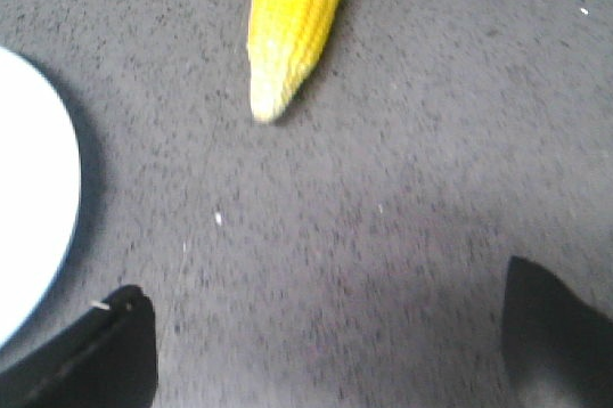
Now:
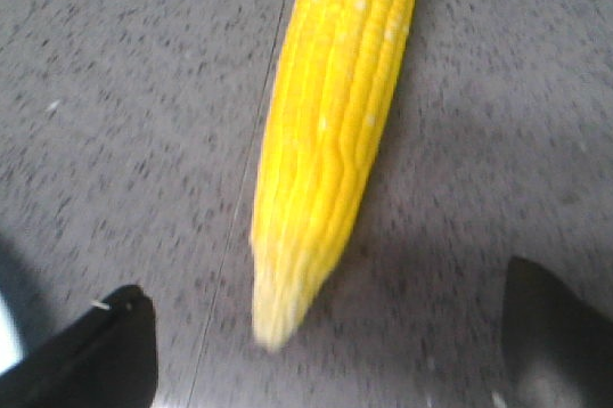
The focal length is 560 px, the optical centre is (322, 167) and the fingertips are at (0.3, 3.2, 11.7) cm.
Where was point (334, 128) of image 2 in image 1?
out of view
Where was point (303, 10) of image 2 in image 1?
out of view
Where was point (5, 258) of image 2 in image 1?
[57, 81]
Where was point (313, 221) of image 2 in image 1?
[294, 23]
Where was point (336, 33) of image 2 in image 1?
out of view
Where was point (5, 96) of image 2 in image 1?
out of view
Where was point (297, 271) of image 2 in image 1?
[283, 60]
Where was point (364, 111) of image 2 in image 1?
out of view
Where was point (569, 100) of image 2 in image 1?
out of view
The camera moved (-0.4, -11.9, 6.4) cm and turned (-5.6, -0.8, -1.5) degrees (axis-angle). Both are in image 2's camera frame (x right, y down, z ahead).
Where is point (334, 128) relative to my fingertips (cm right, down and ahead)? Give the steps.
Match in image 1: out of view, so can't triangulate
Depth by eye: about 21.5 cm
Right of the camera = (x - centre x) * depth / focal length = (334 - 322) * 21.5 / 560 = 0.5 cm
Down from the camera = (y - centre y) * depth / focal length = (128 - 167) * 21.5 / 560 = -1.5 cm
Offset = (right, down, depth) - fingertips = (0.5, -1.5, 21.5) - (0.3, 3.2, 11.7) = (0.2, -4.7, 9.8) cm
Is that point where the fingertips would close? no
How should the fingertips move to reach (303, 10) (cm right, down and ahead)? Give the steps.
Match in image 1: out of view, so can't triangulate
Depth by eye: about 23.0 cm
Right of the camera = (x - centre x) * depth / focal length = (303 - 322) * 23.0 / 560 = -0.8 cm
Down from the camera = (y - centre y) * depth / focal length = (10 - 167) * 23.0 / 560 = -6.4 cm
Offset = (right, down, depth) - fingertips = (-0.8, -6.4, 23.0) - (0.3, 3.2, 11.7) = (-1.1, -9.6, 11.3) cm
Is that point where the fingertips would close? no
